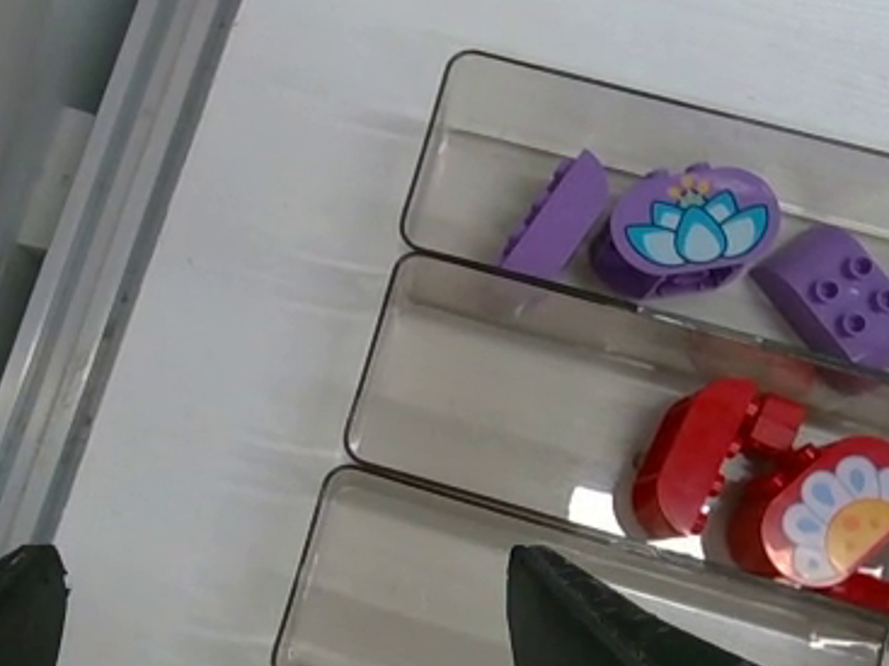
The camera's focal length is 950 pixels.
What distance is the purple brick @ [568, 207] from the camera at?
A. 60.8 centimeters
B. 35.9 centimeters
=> B.
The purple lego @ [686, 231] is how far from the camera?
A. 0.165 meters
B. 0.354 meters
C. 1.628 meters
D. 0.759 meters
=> B.
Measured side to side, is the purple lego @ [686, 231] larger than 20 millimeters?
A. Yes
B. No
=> A.
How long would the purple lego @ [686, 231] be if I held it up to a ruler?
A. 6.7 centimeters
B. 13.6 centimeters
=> A.
